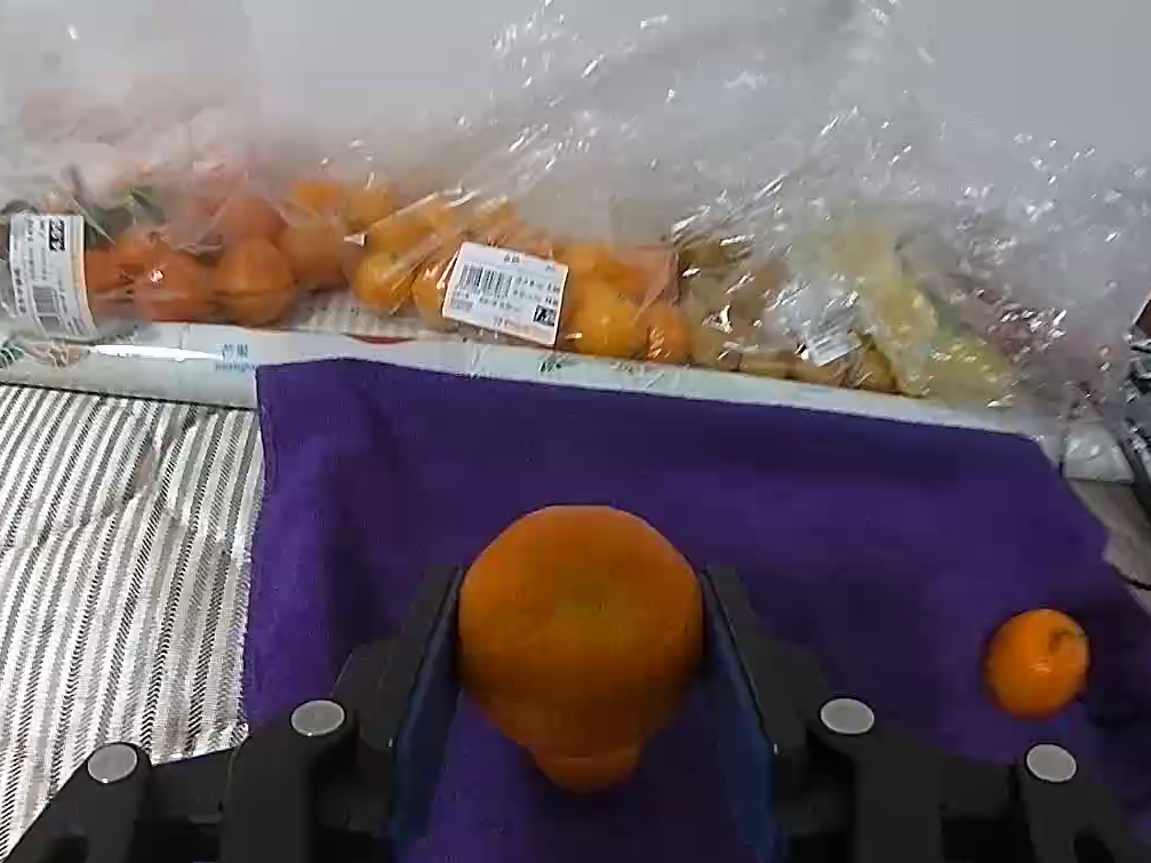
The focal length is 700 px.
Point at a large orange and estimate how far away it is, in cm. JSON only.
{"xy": [581, 642], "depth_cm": 9.8}
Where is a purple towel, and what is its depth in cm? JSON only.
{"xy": [764, 482], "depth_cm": 28.7}
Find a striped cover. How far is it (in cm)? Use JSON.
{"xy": [21, 585], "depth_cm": 18.9}
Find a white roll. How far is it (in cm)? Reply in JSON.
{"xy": [135, 357], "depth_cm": 24.8}
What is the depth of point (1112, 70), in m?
0.365
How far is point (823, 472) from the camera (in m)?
0.292
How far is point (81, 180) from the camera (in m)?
0.222
